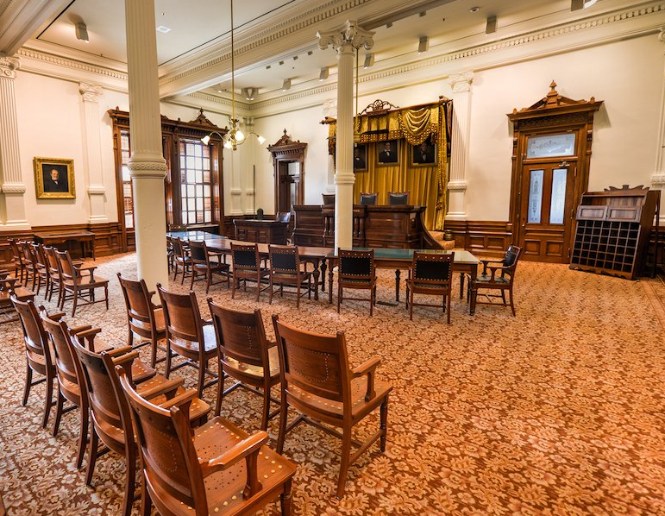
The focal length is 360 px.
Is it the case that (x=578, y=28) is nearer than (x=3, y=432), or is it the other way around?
(x=3, y=432)

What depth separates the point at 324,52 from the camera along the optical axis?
8.58m

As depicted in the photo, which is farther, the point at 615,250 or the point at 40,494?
the point at 615,250

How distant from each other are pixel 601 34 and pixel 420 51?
349cm

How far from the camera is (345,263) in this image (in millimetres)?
4752

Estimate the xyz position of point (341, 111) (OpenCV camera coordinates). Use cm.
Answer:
(14, -248, 588)

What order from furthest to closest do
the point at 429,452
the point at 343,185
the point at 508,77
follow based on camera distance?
the point at 508,77
the point at 343,185
the point at 429,452

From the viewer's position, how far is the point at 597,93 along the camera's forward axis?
7.05 metres

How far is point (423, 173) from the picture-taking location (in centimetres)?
946

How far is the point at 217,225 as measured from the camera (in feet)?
40.0

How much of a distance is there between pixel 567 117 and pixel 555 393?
6.86 meters

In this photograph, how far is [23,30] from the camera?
621cm

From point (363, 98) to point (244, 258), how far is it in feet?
23.3

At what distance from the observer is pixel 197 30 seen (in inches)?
289

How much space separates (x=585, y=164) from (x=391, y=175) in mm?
4494

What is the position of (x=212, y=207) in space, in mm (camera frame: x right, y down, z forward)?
(-4079, -1743, 12006)

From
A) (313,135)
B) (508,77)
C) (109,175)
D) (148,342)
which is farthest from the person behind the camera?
(313,135)

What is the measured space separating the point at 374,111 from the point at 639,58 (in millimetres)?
5589

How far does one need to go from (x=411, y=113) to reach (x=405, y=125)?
331 mm

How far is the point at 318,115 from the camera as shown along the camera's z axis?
37.0 ft

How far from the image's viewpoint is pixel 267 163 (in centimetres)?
1277

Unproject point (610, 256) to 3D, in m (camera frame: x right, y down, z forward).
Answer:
(5.36, -0.04, 6.88)

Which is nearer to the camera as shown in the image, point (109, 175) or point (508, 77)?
point (508, 77)
